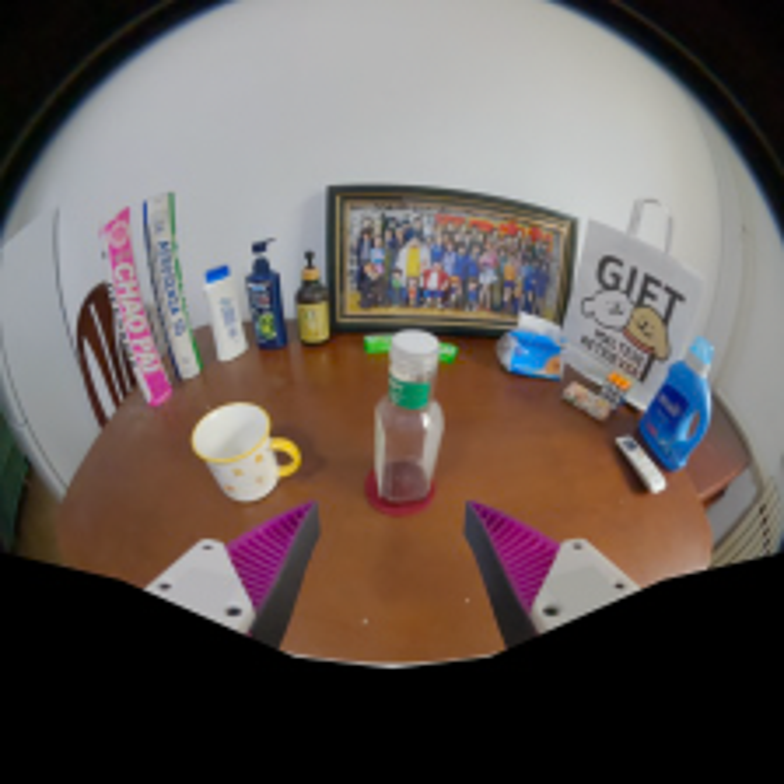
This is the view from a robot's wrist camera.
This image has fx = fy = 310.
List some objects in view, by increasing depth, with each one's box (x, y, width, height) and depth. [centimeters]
- white yellow mug: [192, 402, 109, 98], 36.5 cm
- white gift bag: [564, 200, 140, 210], 46.5 cm
- dark blue pump bottle: [245, 238, 42, 112], 54.0 cm
- white bottle: [203, 266, 45, 94], 57.5 cm
- blue tissue pack: [497, 329, 67, 49], 58.1 cm
- framed group photo: [326, 186, 252, 150], 64.1 cm

